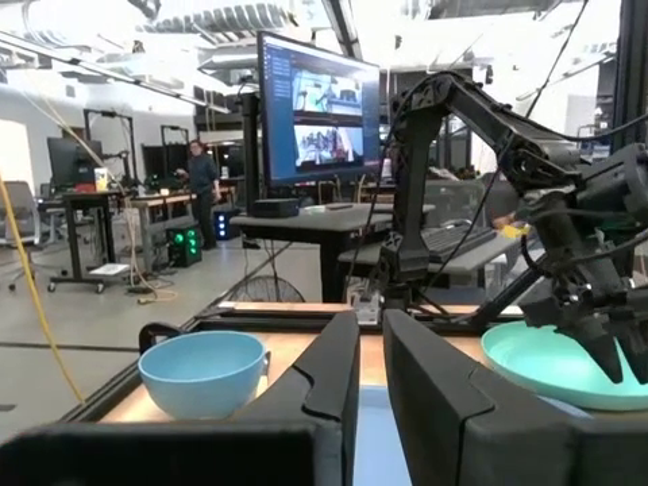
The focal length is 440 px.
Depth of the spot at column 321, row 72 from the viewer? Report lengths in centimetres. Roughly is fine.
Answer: 139
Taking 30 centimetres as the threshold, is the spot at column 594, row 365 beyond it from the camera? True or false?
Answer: true
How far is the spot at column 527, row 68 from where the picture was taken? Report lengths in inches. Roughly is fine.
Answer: 187
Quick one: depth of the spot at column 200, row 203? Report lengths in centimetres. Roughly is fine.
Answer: 527
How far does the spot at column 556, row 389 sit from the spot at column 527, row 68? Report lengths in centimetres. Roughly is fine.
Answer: 510
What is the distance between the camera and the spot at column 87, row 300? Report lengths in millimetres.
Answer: 4074
